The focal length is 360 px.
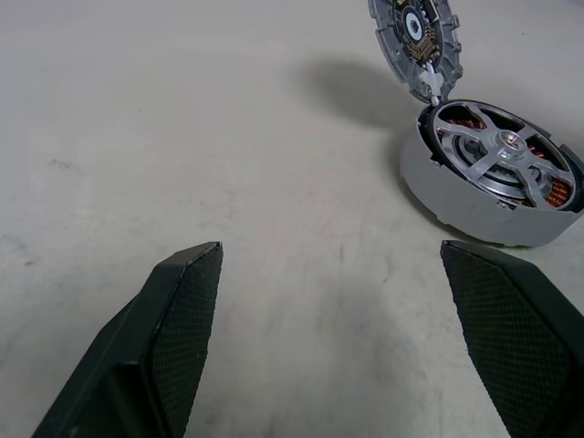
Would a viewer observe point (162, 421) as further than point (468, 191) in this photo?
No

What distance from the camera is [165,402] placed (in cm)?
6.3

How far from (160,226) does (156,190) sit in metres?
0.02

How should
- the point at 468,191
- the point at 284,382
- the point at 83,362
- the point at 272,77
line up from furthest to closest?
the point at 272,77 → the point at 468,191 → the point at 284,382 → the point at 83,362

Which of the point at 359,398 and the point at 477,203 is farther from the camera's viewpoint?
the point at 477,203

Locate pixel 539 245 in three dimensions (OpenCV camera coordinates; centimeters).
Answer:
(12.0, 1.2, 17.2)

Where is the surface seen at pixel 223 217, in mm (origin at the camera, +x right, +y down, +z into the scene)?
(-31, -2, 160)

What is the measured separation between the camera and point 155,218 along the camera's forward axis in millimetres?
154

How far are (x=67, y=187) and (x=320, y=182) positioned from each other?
0.12 meters

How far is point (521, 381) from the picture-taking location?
0.07 m

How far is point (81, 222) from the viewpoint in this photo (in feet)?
0.48

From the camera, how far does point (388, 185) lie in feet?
0.64

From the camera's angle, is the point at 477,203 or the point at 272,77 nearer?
the point at 477,203

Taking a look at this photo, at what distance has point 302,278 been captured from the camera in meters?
0.15

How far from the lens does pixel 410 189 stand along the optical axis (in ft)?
0.64

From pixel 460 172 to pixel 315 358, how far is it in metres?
0.10

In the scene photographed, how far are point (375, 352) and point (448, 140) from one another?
110 millimetres

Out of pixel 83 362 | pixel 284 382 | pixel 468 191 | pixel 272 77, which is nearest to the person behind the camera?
pixel 83 362

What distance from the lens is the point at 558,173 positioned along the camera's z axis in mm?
174

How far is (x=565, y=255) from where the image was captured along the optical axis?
0.18m

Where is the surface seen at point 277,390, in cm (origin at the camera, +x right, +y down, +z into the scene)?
(-0.5, 5.5, 11.6)

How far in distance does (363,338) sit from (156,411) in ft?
0.29

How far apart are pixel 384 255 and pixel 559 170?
0.10m
